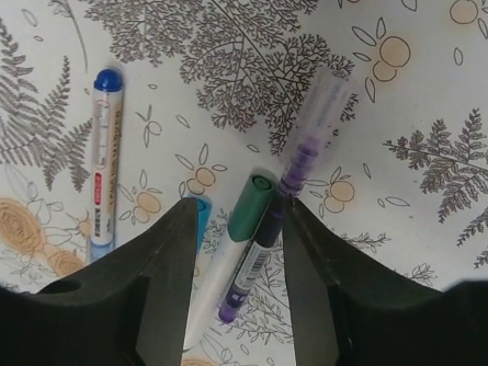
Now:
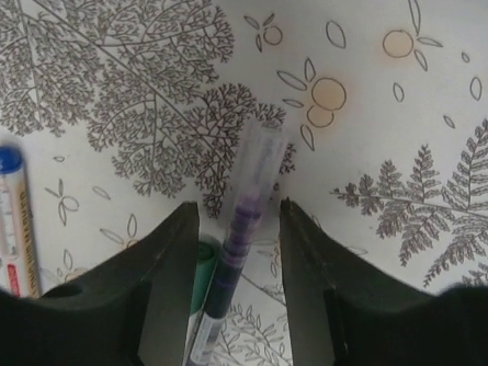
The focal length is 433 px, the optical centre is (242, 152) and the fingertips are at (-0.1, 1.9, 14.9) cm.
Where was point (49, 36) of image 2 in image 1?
out of view
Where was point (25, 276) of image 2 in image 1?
[107, 186]
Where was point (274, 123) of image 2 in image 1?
[343, 73]
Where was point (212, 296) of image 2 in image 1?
[264, 225]
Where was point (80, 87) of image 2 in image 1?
[181, 24]
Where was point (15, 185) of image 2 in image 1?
[114, 104]
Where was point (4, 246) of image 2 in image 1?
[96, 155]
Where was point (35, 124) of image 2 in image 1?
[138, 53]
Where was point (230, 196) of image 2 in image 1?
[294, 136]
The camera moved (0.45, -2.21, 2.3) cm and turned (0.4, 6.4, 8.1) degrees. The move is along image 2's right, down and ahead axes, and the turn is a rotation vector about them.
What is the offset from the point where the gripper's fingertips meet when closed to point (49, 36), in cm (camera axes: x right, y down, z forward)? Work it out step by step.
Match in image 1: out of view, so can't triangulate
Depth: about 13.5 cm
Right of the camera = (x - centre x) * depth / focal length = (49 - 242) * 13.5 / 433 = -6.0 cm
Down from the camera = (y - centre y) * depth / focal length = (36 - 152) * 13.5 / 433 = -3.6 cm
From the fingertips = (right, down, depth) - fingertips = (-6.0, -3.6, 13.5) - (-0.1, 1.9, 14.9) = (-5.9, -5.5, -1.4) cm
Is that point where the fingertips would close? no
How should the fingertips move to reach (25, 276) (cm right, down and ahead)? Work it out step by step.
Match in image 1: (107, 186)
Lens distortion: small
Corrected for the turn = (107, 186) rotated by (-0.4, -6.4, -8.1) degrees = (59, 214)
Shift in y = 214 - 276 = -62 px
Pixels from centre = 214 - 152 = 62 px
Depth = (focal length * move down - pixels from centre * move ahead) / shift = (433 * (-2.21) - 62 * 2.3) / (-62) = (-956.93 - 142.6) / (-62) = -1099.53 / (-62) = 17.7 cm
Right of the camera = (x - centre x) * depth / focal length = (25 - 242) * 17.7 / 433 = -8.9 cm
Down from the camera = (y - centre y) * depth / focal length = (276 - 152) * 17.7 / 433 = 5.1 cm
From the fingertips = (right, down, depth) - fingertips = (-8.9, 5.1, 17.7) - (-0.1, 1.9, 14.9) = (-8.8, 3.2, 2.8) cm
Is that point where the fingertips would close? no
